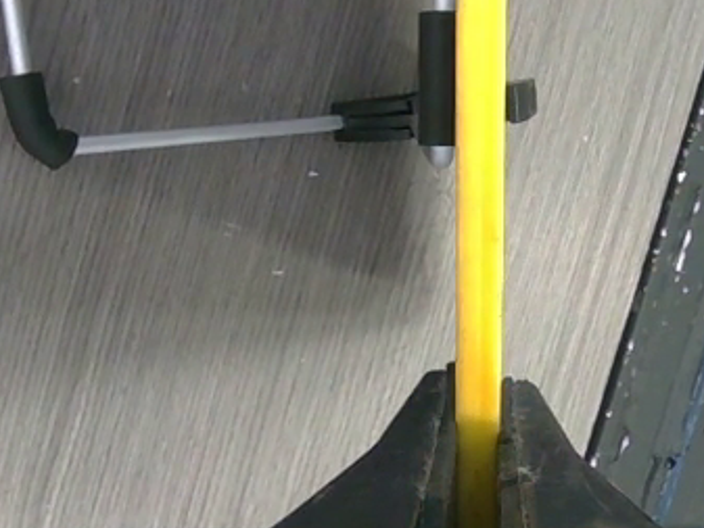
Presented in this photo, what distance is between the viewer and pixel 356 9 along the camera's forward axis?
0.303 m

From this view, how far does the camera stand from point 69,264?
10.79 inches

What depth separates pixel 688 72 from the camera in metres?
0.388

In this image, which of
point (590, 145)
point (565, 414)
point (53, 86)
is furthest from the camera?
point (565, 414)

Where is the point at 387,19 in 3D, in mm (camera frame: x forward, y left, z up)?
(309, -13, 83)

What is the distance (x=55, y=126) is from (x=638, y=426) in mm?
290

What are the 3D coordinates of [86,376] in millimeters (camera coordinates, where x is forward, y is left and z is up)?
(283, 77, -34)

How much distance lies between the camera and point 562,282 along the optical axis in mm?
374

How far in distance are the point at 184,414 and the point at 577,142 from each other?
187 mm

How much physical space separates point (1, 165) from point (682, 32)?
0.278 m

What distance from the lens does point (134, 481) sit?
0.296 m

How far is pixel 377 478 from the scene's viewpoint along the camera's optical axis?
0.097 meters

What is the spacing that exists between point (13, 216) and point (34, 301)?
25mm

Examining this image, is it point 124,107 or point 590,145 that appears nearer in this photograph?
point 124,107

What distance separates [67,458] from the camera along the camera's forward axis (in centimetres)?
28.4

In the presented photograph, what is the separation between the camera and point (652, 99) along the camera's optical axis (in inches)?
14.98

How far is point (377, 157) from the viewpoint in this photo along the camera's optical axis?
31.7cm

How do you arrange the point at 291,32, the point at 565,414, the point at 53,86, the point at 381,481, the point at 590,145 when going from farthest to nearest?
the point at 565,414
the point at 590,145
the point at 291,32
the point at 53,86
the point at 381,481

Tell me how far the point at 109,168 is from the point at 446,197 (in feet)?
0.395

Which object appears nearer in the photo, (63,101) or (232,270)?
(63,101)

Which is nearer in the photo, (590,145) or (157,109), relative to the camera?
(157,109)

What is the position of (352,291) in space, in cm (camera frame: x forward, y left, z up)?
(32.2, -0.1, -1.0)

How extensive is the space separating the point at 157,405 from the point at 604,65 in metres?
0.218
